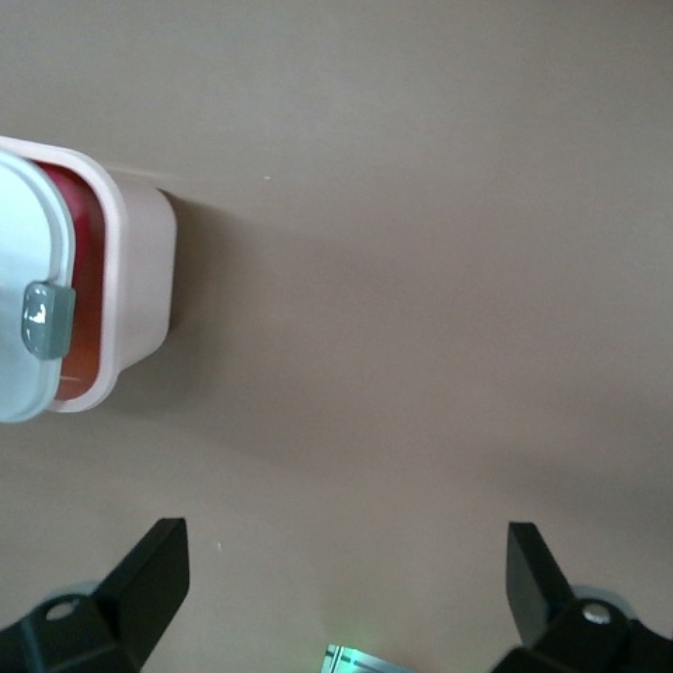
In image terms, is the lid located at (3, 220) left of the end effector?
yes
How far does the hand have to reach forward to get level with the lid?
27.7cm
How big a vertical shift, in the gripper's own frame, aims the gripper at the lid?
12.1cm up
